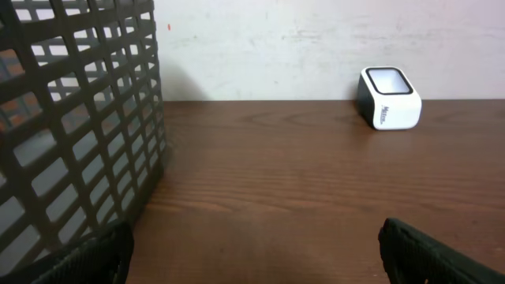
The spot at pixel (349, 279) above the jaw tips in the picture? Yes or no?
No

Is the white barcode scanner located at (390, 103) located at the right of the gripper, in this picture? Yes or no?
Yes

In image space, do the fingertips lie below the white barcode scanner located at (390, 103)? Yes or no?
Yes

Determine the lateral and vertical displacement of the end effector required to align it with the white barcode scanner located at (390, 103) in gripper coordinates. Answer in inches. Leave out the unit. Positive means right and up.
[9.5, -2.6]

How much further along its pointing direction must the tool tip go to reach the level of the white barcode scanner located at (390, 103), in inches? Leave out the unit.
14.6

